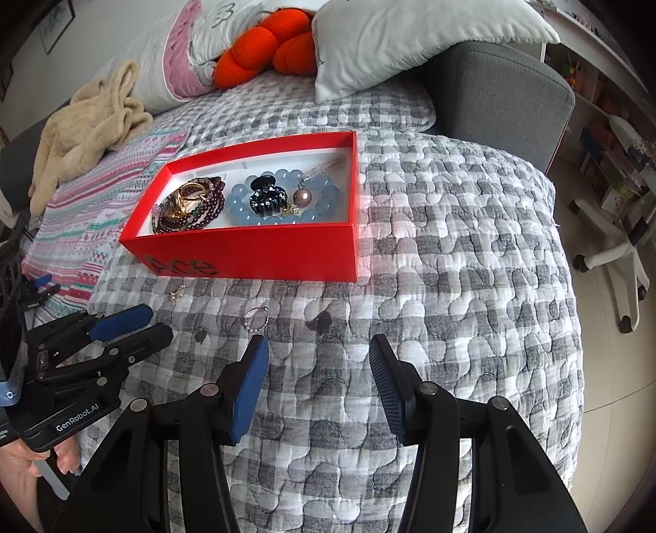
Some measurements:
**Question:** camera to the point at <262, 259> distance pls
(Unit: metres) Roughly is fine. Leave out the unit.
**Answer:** 0.15

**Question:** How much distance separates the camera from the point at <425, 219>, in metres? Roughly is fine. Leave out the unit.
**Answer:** 0.18

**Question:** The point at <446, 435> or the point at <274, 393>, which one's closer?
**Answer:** point at <446, 435>

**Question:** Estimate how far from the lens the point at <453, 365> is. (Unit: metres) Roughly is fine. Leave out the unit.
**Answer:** 0.13

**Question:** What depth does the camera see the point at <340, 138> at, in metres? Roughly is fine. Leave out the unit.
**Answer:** 0.16

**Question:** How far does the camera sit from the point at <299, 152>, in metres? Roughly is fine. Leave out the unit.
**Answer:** 0.18

